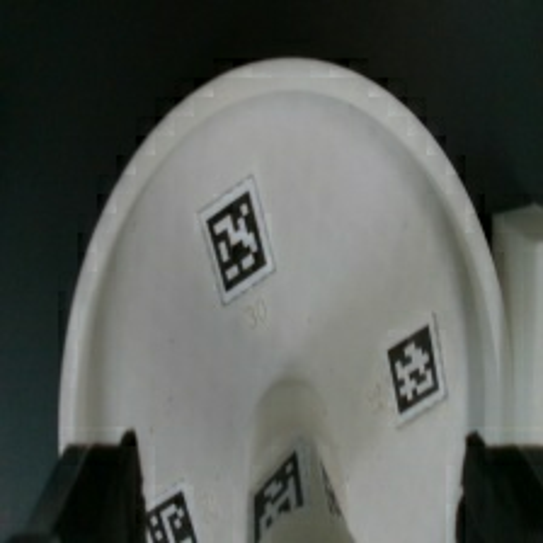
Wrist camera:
Estimate, in the real 3D scene, the distance from the disc near column 316, row 219 to the post near column 296, row 449. No need to be exact. Don't use digits. six centimetres
How far away from the viewer does the disc near column 316, row 219 sit? No need to be exact. Don't use digits. sixteen centimetres
Depth of pixel column 81, row 301 from the viewer? No need to be exact. Don't use digits. sixteen centimetres
Compute the depth of pixel column 183, row 372 in camera coordinates. No need to be exact. Don't use digits. seventeen centimetres
How far away from the viewer does the post near column 296, row 449 sit? No need to be exact. Don't use digits. fourteen centimetres
Find out if pixel column 110, row 408 is farther than 30 centimetres from the camera
Return a boolean. false
